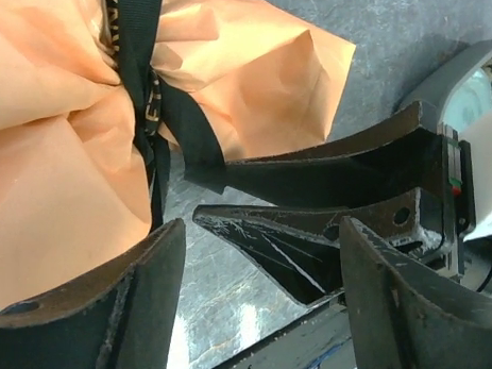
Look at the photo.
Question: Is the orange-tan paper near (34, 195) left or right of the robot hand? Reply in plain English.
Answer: Left.

